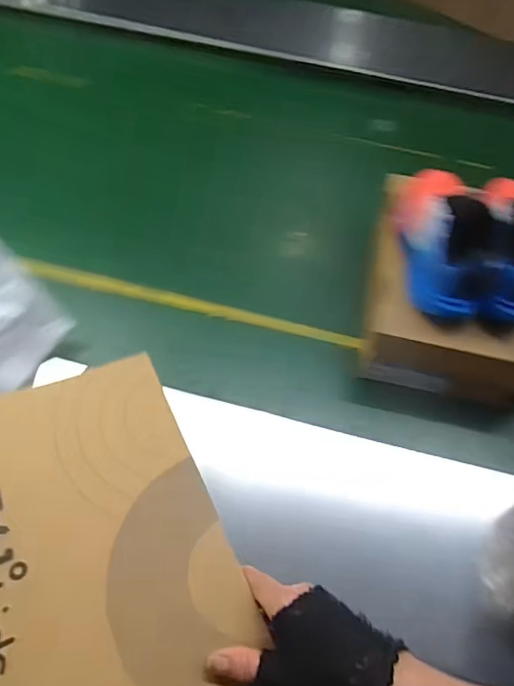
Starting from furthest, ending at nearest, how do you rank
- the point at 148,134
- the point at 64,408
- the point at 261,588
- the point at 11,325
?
the point at 148,134 → the point at 11,325 → the point at 64,408 → the point at 261,588

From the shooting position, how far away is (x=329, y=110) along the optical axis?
1.033 meters

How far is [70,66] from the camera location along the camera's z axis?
108.5cm

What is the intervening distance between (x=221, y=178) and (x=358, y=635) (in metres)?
0.612

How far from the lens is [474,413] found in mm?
678

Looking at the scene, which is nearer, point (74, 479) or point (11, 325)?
point (74, 479)

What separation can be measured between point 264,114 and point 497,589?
3.051ft

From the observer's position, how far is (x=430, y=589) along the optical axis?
1.956 feet

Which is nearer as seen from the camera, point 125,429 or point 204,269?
point 125,429

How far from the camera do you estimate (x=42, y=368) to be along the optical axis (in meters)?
0.669

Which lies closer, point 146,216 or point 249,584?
point 249,584

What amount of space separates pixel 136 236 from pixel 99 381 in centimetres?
34.8

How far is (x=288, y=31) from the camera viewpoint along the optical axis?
6.979ft

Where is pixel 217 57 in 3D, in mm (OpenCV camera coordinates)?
(-84, -614, 1113)

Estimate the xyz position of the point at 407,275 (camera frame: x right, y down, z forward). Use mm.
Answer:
(193, -87, 669)

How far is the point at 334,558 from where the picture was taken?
24.37 inches

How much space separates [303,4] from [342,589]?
2.246 metres

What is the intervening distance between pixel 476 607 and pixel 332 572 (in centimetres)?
17.0

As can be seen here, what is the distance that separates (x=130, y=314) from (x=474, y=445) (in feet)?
1.629

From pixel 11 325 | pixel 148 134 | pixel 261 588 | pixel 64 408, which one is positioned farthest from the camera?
pixel 148 134

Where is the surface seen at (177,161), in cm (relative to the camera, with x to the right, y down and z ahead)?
(-11.6, -26.4, 75.0)

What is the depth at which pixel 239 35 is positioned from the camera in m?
2.230

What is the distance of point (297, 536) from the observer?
0.644m
